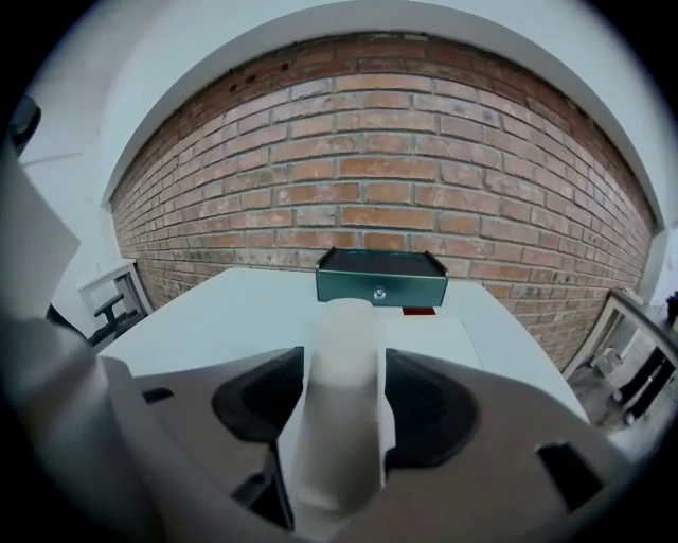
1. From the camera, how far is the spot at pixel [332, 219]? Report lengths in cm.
40.3cm.
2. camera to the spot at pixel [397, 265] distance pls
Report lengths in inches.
12.7in.
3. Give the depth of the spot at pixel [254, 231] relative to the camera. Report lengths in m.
0.459m.
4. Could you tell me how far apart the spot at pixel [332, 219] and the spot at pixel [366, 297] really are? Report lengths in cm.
22.2cm.
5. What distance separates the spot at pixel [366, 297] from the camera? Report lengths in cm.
30.6cm.
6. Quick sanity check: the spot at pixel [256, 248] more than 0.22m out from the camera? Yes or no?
Yes.
